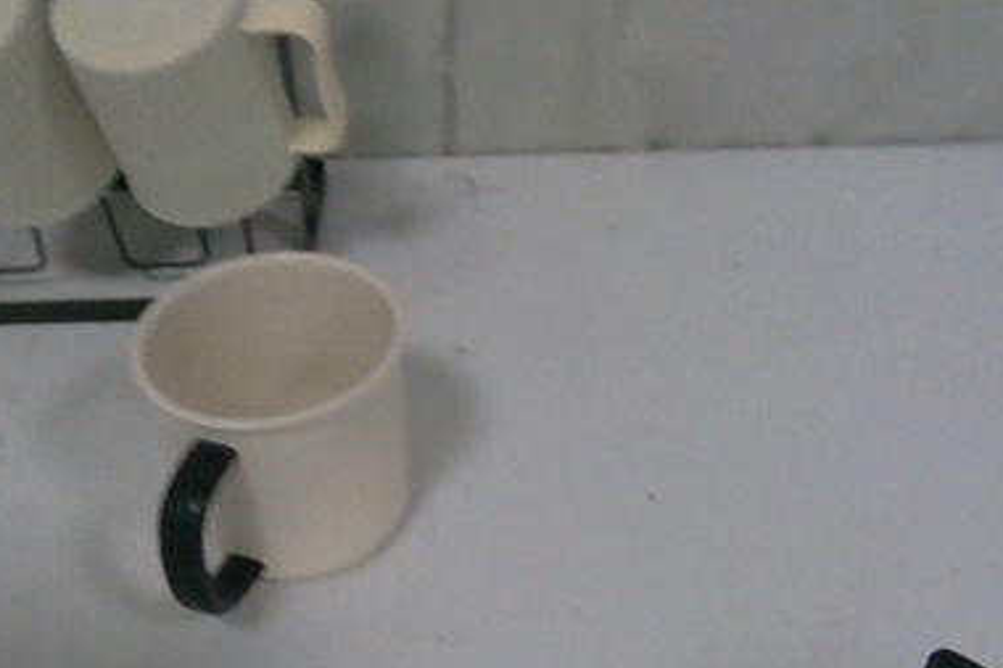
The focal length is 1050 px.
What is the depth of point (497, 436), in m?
0.436
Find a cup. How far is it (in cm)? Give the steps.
Location: (157, 25)
Opposite edges: (99, 115), (315, 5)
Size in pixels = sqrt((315 - 99)^2 + (115 - 5)^2) = 242 px
Real size ≈ 9.5 cm
Distance from the camera = focal length * real size / size in pixels = 1050 * 9.5 / 242 = 41.2 cm
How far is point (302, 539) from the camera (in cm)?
37.6
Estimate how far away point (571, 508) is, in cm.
40.6
